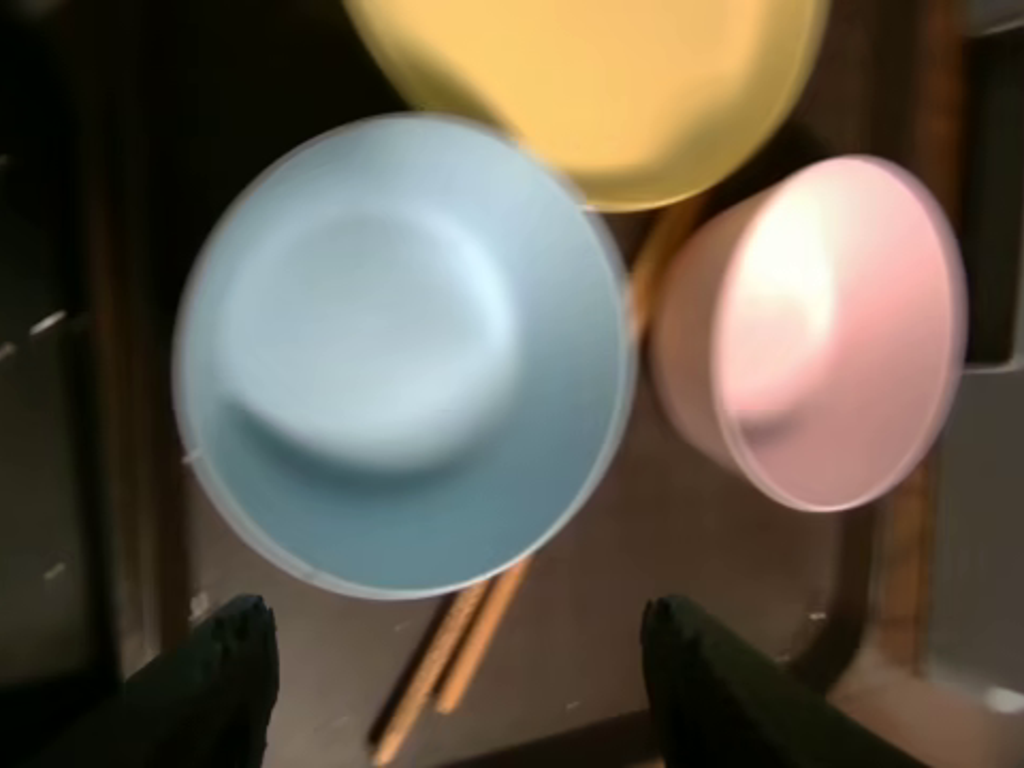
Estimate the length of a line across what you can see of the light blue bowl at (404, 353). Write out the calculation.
Actual size ≈ 12.0 cm
Edge pixels: (264, 553), (541, 166)
Apparent size = √((541 − 264)² + (553 − 166)²) = 476 px
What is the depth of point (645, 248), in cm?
25.0
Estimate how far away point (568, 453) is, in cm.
20.5
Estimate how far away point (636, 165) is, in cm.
24.0
